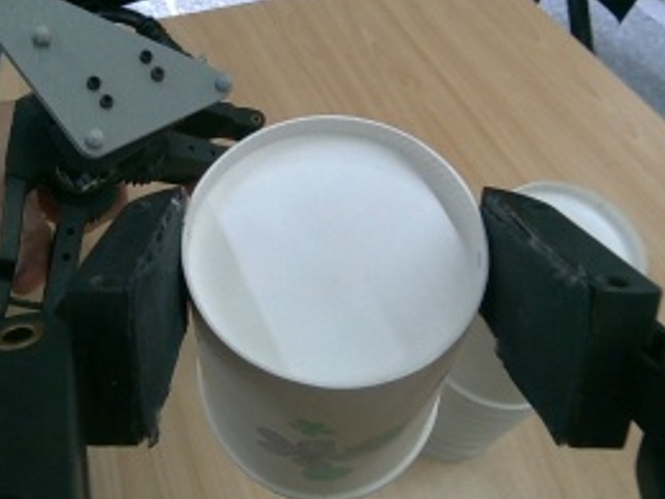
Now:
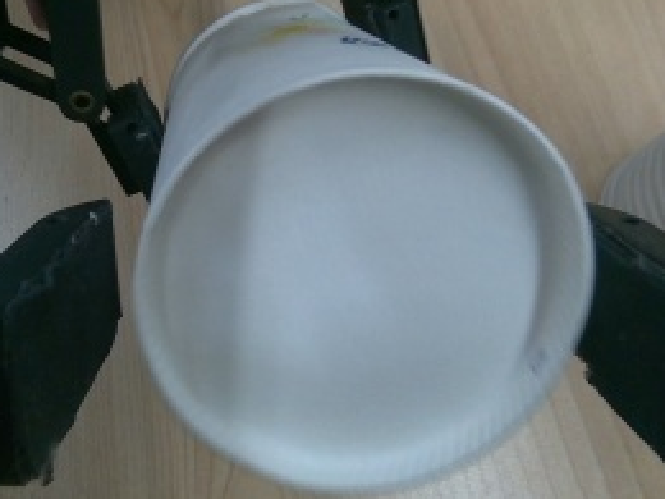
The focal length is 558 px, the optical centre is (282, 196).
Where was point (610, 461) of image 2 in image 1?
out of view
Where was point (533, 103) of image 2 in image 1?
hidden
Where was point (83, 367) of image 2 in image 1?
on the gripper
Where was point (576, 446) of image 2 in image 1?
out of view
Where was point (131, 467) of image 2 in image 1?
out of view
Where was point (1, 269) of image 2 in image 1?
on the gripper
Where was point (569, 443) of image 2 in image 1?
out of view
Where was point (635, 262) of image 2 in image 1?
on the gripper
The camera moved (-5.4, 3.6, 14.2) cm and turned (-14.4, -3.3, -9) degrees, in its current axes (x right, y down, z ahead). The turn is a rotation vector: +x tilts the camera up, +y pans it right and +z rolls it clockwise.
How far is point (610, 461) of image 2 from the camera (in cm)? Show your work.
Match in image 1: out of view, so can't triangulate
Depth ≈ 17.8 cm
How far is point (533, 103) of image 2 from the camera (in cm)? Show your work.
Match in image 1: hidden, so can't triangulate
Depth ≈ 23.0 cm
